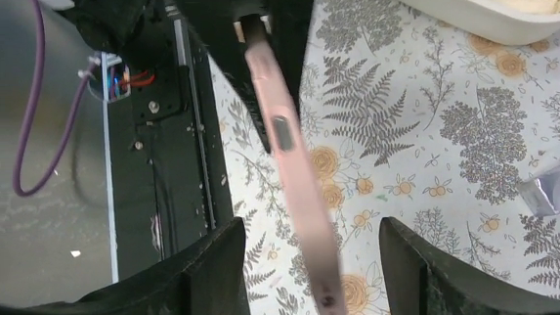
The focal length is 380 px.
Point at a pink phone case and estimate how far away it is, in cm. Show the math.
Pixel: (291, 159)
Opposite edges: (279, 174), (311, 164)
Size in the image = √((311 - 279)² + (174 - 164)²) = 34 px
True size ≈ 1.1 cm
Depth = focal length × true size / size in the image = 380 × 1.1 / 34 = 12.3 cm
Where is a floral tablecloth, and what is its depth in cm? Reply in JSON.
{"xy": [456, 135], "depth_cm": 41.7}
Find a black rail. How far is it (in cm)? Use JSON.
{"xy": [164, 145], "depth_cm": 48.7}
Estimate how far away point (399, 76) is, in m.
0.449
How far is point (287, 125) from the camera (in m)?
0.143
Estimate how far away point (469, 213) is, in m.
0.394
